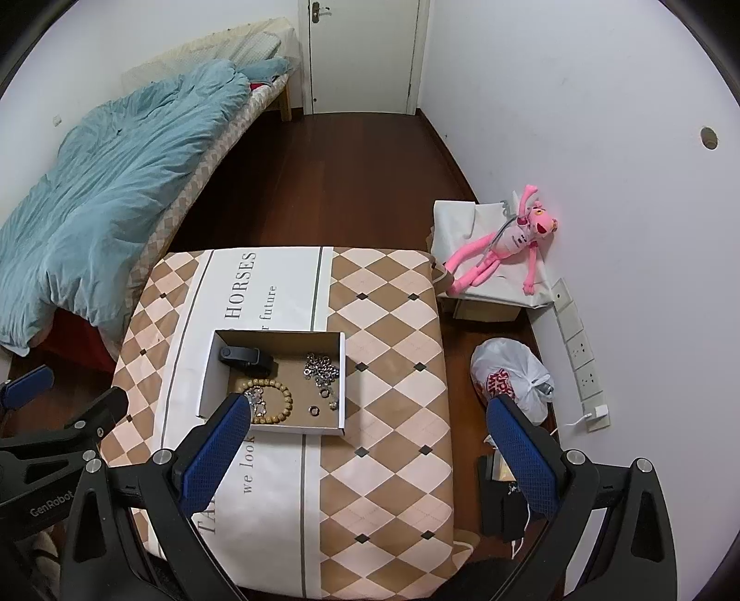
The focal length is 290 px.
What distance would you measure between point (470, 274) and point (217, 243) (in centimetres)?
105.2

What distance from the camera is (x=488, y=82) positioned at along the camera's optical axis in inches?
33.81

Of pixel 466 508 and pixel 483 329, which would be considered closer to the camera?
pixel 466 508

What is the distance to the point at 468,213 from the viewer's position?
37.29 inches

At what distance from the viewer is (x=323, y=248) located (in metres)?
0.52

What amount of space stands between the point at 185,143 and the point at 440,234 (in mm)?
887

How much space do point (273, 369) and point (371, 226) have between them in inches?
37.40

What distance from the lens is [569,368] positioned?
26.20 inches

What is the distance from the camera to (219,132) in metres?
0.78

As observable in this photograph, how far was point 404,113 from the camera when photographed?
1991 mm

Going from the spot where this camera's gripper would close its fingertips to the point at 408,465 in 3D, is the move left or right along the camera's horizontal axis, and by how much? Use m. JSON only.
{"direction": "right", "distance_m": 0.051}

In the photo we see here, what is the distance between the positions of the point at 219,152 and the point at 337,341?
91.2 centimetres

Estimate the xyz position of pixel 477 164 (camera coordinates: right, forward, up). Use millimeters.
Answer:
(521, 1161, 717)

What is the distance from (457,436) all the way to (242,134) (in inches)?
56.16

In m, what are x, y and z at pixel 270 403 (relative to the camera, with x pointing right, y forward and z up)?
(-0.135, 0.365, -0.123)

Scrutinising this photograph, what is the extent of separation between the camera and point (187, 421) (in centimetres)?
34.0

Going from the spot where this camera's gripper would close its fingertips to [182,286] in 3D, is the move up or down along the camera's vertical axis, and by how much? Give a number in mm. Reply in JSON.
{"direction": "up", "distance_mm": 90}

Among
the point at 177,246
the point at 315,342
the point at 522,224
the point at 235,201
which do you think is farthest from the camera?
the point at 235,201

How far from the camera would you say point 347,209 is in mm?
1260

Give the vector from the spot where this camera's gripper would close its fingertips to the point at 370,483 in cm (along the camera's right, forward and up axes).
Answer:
(0.2, 19.0, -18.0)

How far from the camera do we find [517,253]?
0.82 metres

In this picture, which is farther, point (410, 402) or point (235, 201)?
point (235, 201)

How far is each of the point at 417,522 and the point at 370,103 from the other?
2.57 meters

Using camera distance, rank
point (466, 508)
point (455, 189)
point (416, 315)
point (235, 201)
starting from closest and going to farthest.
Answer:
point (416, 315)
point (466, 508)
point (235, 201)
point (455, 189)

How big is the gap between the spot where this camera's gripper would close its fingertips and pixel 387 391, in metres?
0.27

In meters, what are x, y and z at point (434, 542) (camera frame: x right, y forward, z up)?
(0.087, 0.275, -0.297)

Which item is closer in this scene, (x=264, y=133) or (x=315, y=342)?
(x=315, y=342)
